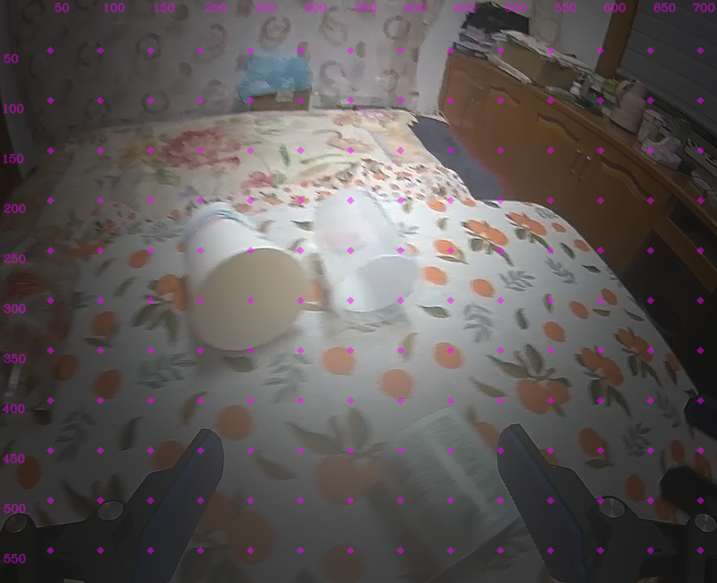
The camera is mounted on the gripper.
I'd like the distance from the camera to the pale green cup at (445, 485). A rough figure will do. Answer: 132 mm
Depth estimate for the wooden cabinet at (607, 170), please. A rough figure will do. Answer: 1125 mm
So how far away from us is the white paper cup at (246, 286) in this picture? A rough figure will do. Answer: 195 mm
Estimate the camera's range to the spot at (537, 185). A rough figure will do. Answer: 1494 mm
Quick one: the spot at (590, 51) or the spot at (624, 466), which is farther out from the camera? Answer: The spot at (590, 51)
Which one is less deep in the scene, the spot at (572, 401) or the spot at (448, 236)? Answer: The spot at (572, 401)
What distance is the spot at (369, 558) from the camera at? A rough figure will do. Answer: 146 mm
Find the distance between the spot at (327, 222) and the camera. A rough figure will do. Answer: 253 mm
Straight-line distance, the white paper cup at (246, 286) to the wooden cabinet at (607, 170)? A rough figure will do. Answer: 1429 mm
